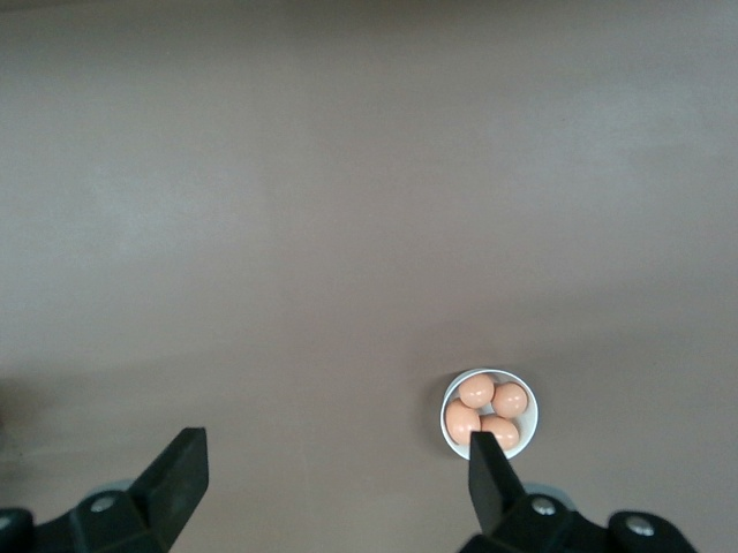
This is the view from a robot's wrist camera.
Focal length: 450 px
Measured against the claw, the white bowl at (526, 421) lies right.
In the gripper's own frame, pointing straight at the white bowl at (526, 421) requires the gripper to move down.
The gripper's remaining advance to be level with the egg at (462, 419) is 13.8 inches.
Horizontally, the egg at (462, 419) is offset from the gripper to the right.
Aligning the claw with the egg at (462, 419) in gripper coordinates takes 4.8 inches right and 5.9 inches down.
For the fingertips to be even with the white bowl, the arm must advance 14.1 inches.
